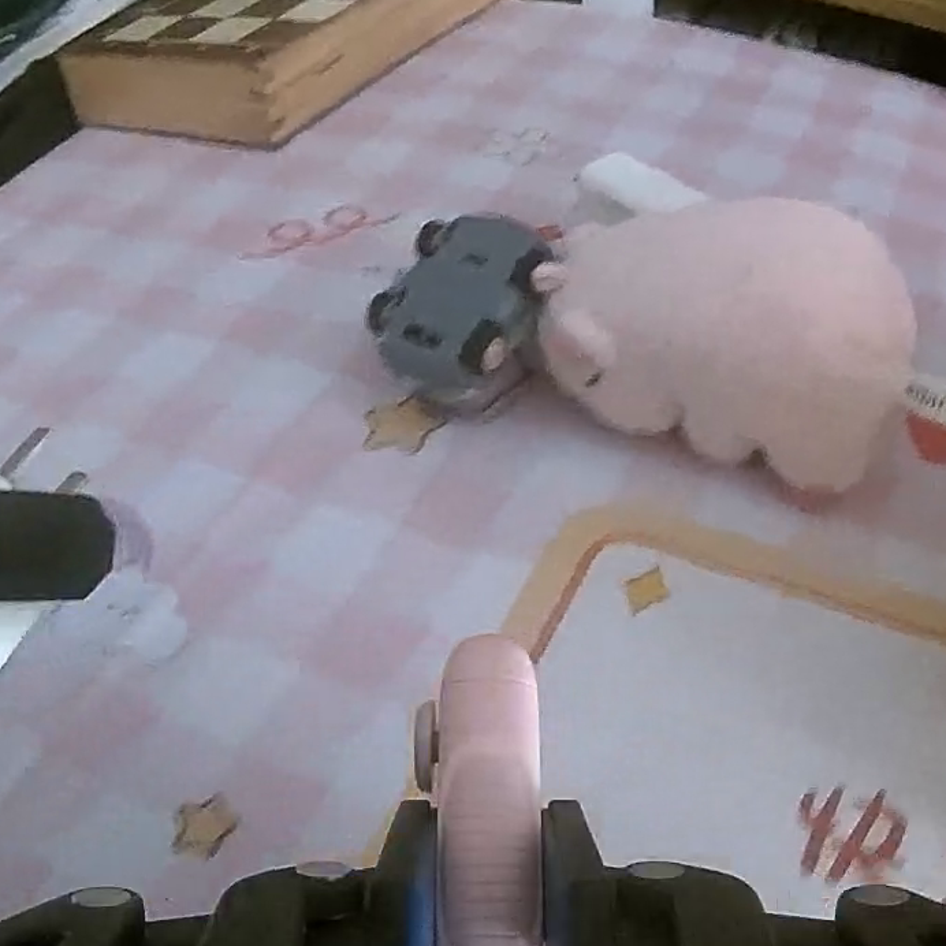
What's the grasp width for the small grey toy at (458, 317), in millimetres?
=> 47 millimetres
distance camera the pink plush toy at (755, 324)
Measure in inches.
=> 10.1 inches
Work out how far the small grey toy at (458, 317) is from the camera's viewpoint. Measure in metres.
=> 0.294 metres
